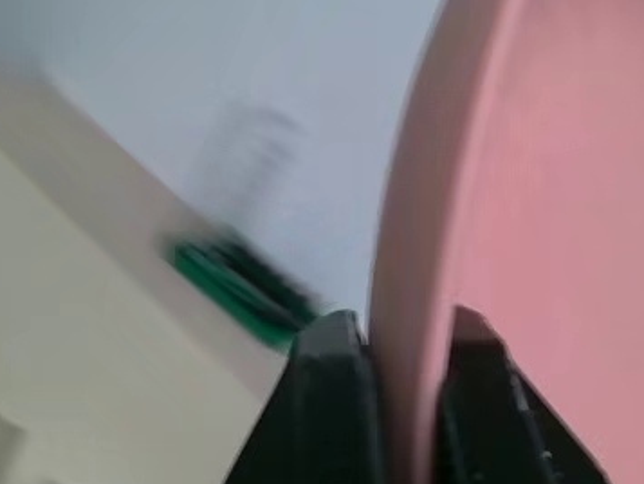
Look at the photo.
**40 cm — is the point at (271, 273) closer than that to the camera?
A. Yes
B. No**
B.

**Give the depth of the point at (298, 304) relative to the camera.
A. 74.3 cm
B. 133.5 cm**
A.

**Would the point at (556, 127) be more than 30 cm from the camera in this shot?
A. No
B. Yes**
A.

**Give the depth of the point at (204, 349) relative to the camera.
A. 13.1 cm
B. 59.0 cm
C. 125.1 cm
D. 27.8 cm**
B.

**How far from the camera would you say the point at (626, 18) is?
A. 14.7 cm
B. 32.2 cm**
A.

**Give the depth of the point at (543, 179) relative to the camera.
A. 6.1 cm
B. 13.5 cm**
B.

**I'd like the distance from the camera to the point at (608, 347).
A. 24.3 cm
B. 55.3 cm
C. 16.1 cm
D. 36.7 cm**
C.

